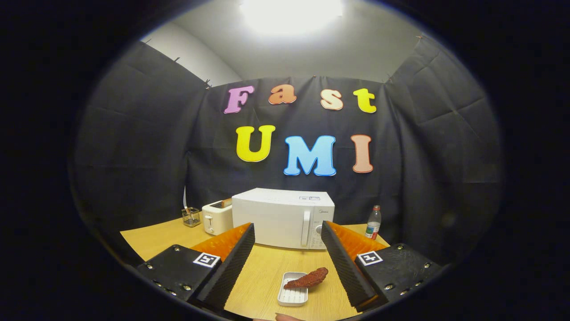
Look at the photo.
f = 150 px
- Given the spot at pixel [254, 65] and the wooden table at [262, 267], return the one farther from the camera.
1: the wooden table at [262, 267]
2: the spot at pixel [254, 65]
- 2: the spot at pixel [254, 65]
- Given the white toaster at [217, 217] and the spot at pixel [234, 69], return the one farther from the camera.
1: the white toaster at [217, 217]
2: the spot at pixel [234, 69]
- 2: the spot at pixel [234, 69]
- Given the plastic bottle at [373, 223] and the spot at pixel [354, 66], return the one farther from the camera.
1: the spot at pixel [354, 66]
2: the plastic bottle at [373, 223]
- 1: the spot at pixel [354, 66]
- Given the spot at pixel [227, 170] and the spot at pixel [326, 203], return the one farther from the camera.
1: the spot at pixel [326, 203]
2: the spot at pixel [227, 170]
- 2: the spot at pixel [227, 170]
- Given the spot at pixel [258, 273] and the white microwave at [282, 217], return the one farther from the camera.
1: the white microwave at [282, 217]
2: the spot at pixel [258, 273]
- 1: the white microwave at [282, 217]
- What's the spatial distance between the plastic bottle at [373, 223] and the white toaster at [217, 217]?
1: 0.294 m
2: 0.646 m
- 2: 0.646 m
